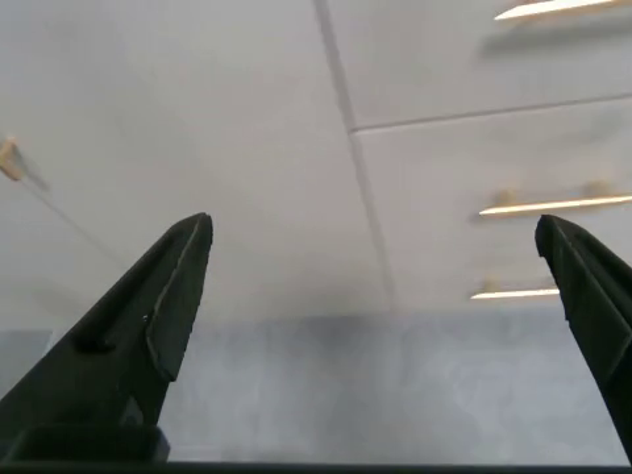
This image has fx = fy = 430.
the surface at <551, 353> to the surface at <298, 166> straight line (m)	0.60
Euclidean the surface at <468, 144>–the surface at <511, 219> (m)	0.16
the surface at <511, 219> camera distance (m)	0.56
